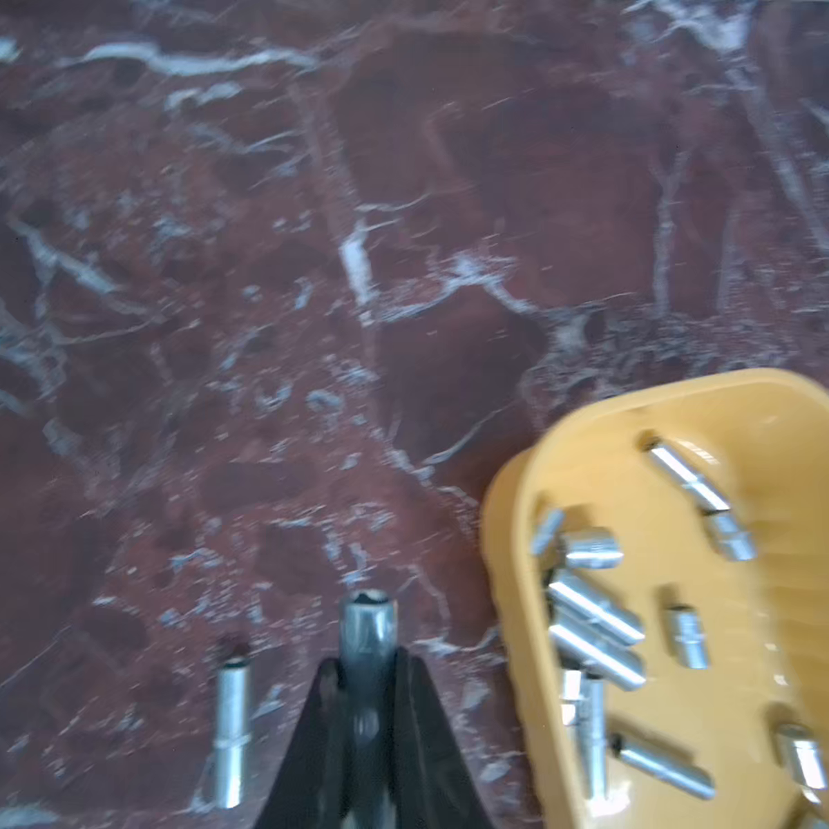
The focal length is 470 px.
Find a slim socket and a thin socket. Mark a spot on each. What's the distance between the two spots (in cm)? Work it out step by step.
Slim socket: at (585, 646), depth ≈ 20.9 cm
Thin socket: at (640, 755), depth ≈ 20.8 cm
Offset across the image ≈ 5.2 cm
Depth offset = 20.9 - 20.8 = 0.1 cm
Total distance = √(offset across the image² + depth offset²) = √(5.2² + 0.1²) = 5.2 cm
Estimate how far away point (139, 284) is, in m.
0.223
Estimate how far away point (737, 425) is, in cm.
22.4
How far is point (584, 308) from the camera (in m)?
0.258
